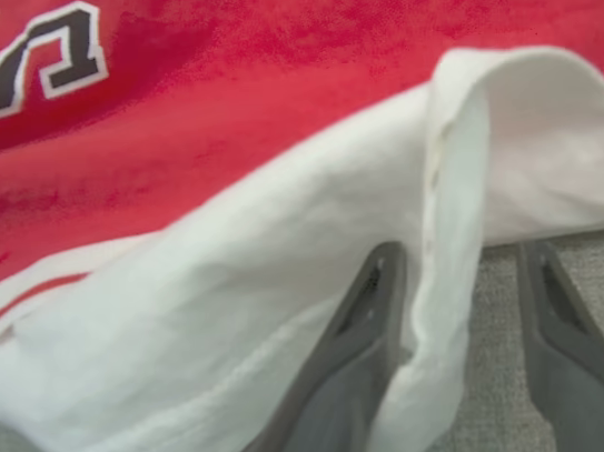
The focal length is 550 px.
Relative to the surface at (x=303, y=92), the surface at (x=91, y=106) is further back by 3 cm.
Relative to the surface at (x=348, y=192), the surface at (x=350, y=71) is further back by 4 cm.
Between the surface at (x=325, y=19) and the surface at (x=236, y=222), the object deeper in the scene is the surface at (x=325, y=19).
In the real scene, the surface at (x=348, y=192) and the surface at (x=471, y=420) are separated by 5 cm, point to point.
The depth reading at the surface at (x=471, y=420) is 11 cm.
